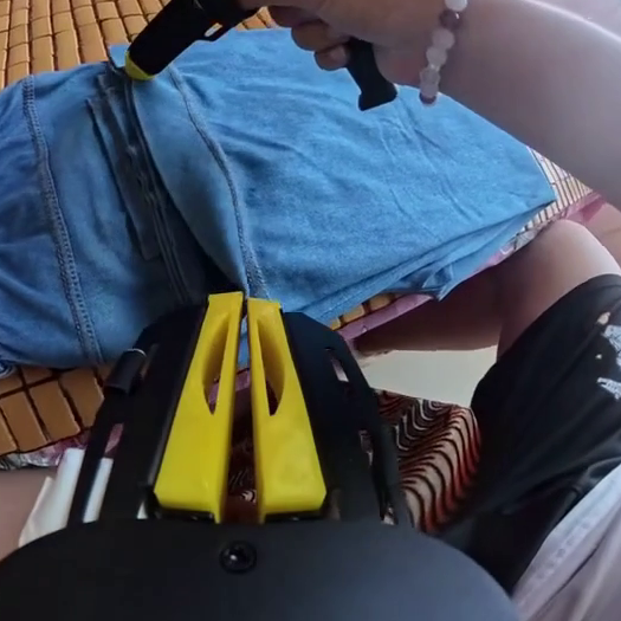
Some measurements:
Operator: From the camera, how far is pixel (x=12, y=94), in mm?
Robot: approx. 132 mm
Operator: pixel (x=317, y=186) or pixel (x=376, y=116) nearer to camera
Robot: pixel (x=317, y=186)
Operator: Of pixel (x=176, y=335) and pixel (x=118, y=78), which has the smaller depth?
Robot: pixel (x=176, y=335)
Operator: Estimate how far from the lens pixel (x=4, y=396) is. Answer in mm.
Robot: approx. 143 mm
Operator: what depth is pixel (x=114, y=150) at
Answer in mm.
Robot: approx. 170 mm
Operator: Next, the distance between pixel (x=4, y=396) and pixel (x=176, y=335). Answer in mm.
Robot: approx. 159 mm
